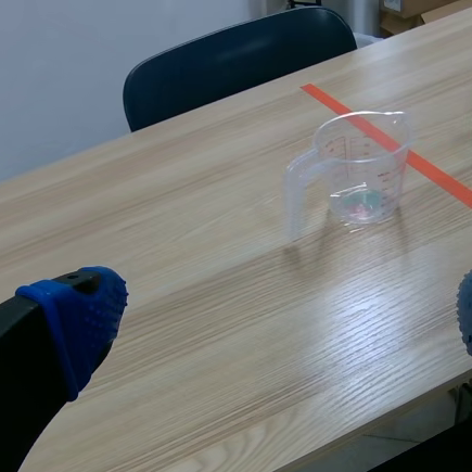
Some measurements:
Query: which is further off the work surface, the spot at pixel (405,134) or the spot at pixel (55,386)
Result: the spot at pixel (55,386)
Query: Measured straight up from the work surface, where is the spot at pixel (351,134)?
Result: 6.6 centimeters
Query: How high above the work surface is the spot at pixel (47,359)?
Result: 23.4 centimeters
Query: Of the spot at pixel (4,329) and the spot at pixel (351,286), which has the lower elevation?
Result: the spot at pixel (351,286)
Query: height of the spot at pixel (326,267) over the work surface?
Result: 0.0 centimeters
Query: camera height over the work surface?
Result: 29.7 centimeters
